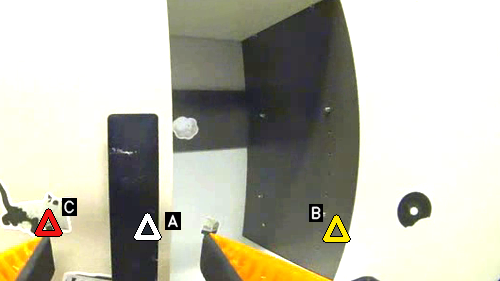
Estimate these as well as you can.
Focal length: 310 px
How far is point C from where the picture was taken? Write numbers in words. Sixteen centimetres.
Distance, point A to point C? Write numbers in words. Seven centimetres.
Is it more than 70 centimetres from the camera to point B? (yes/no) No.
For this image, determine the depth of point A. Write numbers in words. Seventeen centimetres.
